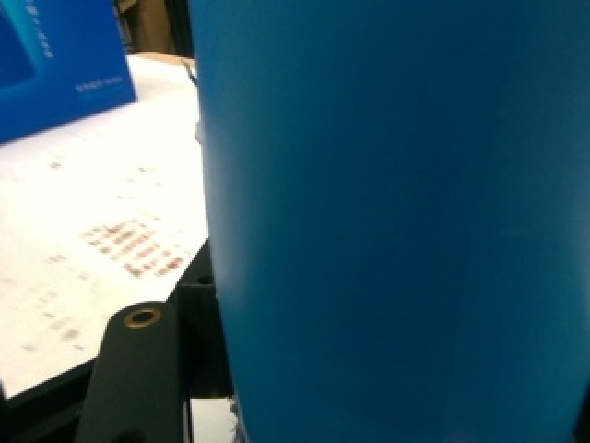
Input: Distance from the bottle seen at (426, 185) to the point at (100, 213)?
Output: The vector from the point at (100, 213) to the bottle seen at (426, 185) has a length of 10 inches.
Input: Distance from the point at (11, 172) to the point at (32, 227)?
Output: The vector from the point at (32, 227) to the point at (11, 172) has a length of 4 inches.
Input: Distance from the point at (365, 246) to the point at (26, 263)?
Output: The vector from the point at (26, 263) to the point at (365, 246) has a length of 10 inches.
